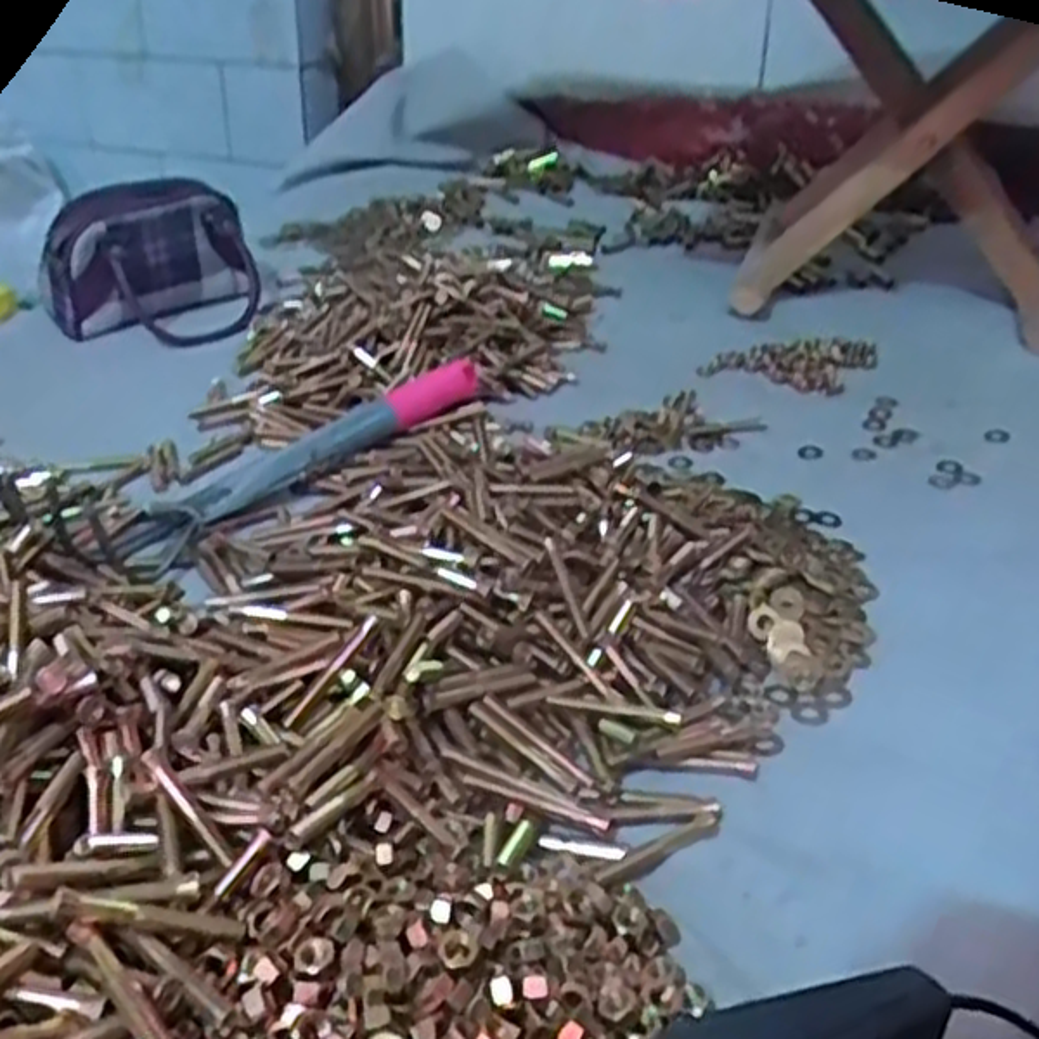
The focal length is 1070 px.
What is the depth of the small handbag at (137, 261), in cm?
89.2
